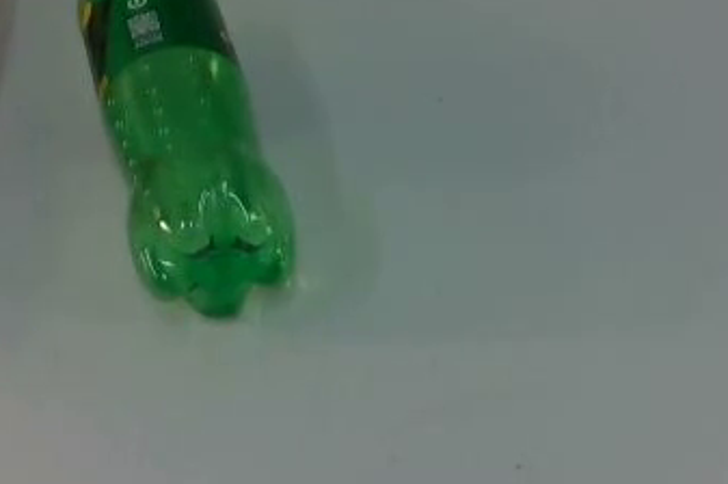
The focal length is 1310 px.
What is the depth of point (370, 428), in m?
0.470
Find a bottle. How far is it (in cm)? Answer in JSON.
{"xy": [208, 204], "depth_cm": 47.7}
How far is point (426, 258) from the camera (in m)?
0.524
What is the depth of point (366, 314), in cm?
50.5
